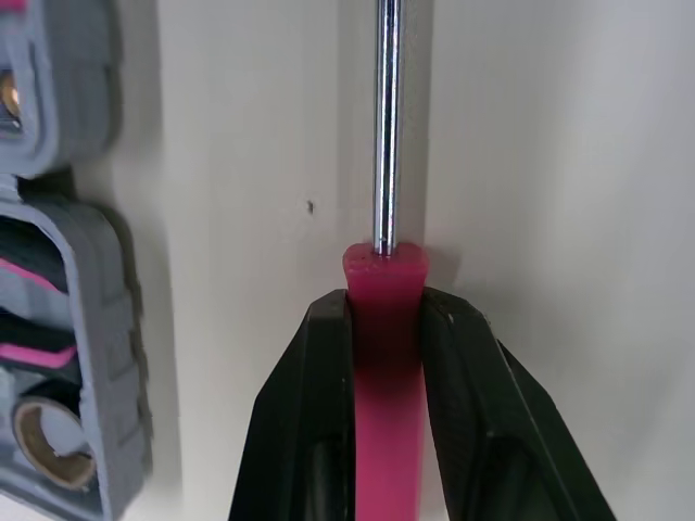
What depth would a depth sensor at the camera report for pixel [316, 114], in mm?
Approximately 93 millimetres.
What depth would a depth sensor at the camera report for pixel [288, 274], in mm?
Approximately 108 millimetres.
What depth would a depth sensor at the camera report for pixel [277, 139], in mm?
Approximately 98 millimetres.
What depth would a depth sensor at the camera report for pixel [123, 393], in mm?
Approximately 126 millimetres.
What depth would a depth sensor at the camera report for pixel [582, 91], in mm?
Approximately 78 millimetres.
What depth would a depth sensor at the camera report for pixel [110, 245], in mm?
Approximately 111 millimetres.
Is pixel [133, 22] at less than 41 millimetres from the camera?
No
